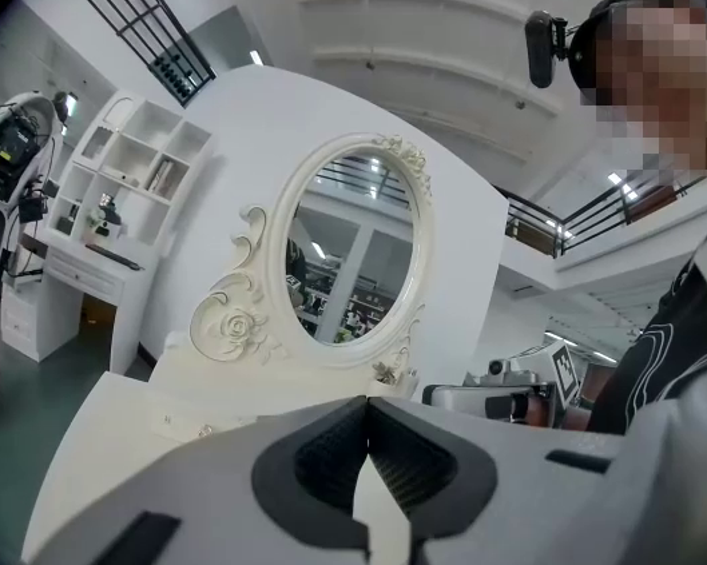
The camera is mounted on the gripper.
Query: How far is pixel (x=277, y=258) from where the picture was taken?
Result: It's about 38.5 centimeters away.
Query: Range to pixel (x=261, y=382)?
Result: The camera is 38.0 centimeters from pixel (x=261, y=382).
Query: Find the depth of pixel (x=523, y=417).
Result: Approximately 12.7 centimeters.
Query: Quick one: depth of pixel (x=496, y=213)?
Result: Maybe 101.7 centimeters.
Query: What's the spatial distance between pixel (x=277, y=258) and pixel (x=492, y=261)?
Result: That's roughly 107.5 centimeters.
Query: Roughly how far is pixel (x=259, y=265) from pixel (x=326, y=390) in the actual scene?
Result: ~34.8 centimeters
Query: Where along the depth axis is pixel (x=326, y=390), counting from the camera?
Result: Its depth is about 47.3 centimeters.
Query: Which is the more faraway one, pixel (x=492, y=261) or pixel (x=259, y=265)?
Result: My answer is pixel (x=492, y=261).
